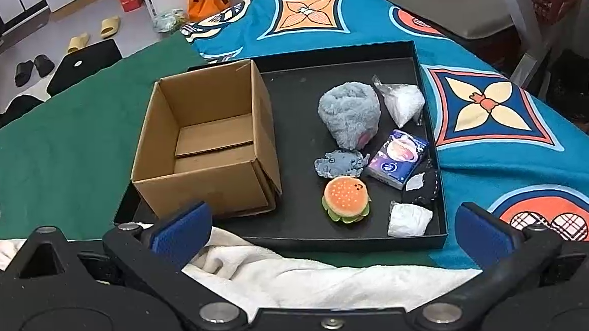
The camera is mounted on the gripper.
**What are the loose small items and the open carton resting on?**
A black tray

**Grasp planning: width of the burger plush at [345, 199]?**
approximately 0.050 m

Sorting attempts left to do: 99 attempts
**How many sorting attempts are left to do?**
99 attempts

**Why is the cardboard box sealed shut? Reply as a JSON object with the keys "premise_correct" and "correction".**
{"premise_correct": false, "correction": "The cardboard box is open, not sealed shut."}

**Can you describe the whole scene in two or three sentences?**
A black tray holds an open, empty cardboard box on the left and a group of small items on the right, including fluffy grey-blue things, a burger-like toy and a purple packet. Green fabric and a blue patterned cloth lie around the tray, with a whitish cloth in front. Dark gripper parts with blue pads show along the bottom, and some footwear is on the floor in the background.

